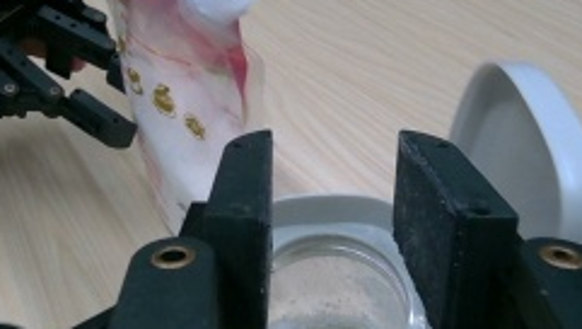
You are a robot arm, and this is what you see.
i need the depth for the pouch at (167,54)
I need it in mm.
about 226 millimetres

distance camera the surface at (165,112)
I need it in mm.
about 244 millimetres

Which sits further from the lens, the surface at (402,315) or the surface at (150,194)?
the surface at (150,194)

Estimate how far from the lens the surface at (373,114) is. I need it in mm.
about 408 millimetres

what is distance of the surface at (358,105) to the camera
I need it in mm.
about 416 millimetres

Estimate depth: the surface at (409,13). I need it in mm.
about 512 millimetres

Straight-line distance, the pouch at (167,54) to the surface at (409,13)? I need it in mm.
about 347 millimetres

